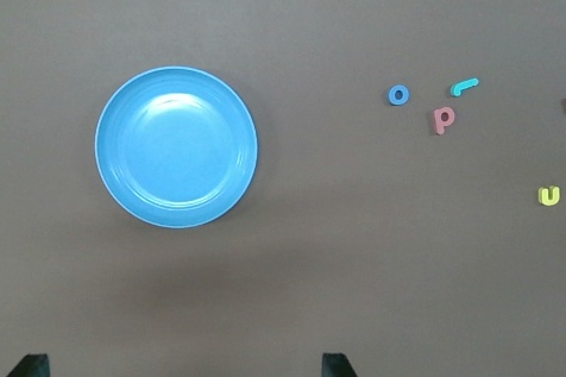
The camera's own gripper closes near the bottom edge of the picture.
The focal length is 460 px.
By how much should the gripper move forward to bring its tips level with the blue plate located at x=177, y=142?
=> roughly 421 mm
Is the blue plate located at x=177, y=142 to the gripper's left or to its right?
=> left
